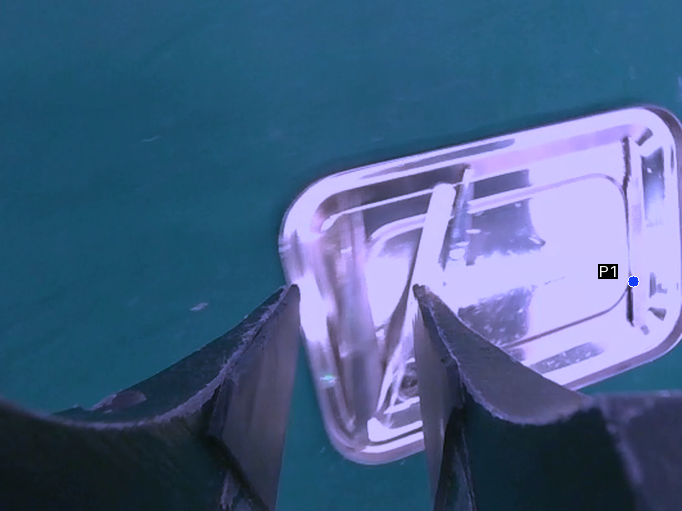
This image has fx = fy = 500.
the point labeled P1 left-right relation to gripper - right
